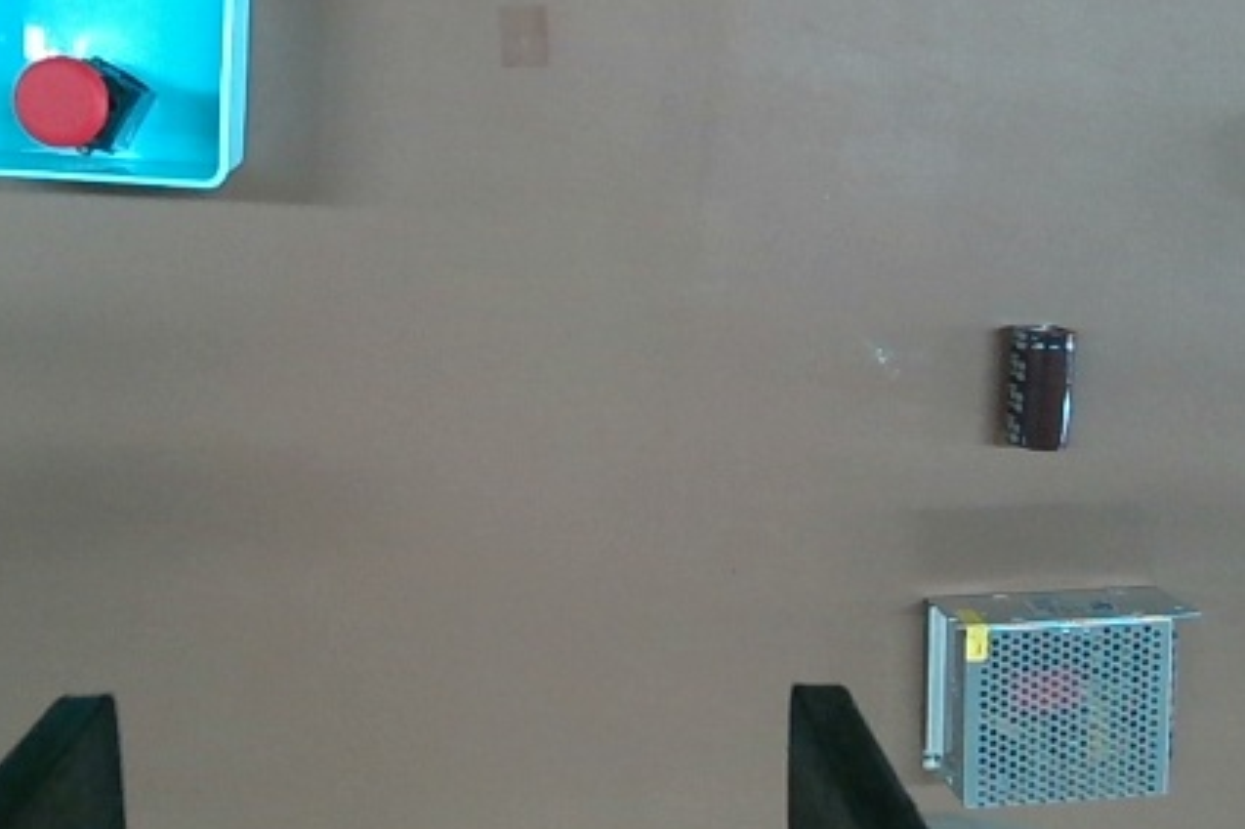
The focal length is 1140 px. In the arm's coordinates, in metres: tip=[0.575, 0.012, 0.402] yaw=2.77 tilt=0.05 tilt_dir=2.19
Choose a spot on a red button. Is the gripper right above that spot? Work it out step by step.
Red button: pixel (65, 101)
Going straight down, the gripper lands at: (477, 316)
Offset right in the picture ≈ -0.169 m
Offset up in the picture ≈ 0.107 m
Picture right, in the arm's axes = (cos(yaw), sin(yaw)) = (cos(2.77), sin(2.77)) = (-0.932, 0.363)
Picture up, in the arm's axes = (-sin(yaw), cos(yaw)) = (-0.363, -0.932)
Move = offset right · picture right + offset up · picture up = -0.169 · (-0.932, 0.363) + 0.107 · (-0.363, -0.932) = (0.119, -0.161) m
New position = tip + move = (0.575, 0.012) + (0.119, -0.161) = (0.694, -0.149) m
Length of the move = √(0.119² + (-0.161)²) = 0.200 m
Lined up (within 0.02 m)? 0.200 ≥ 0.02, so no
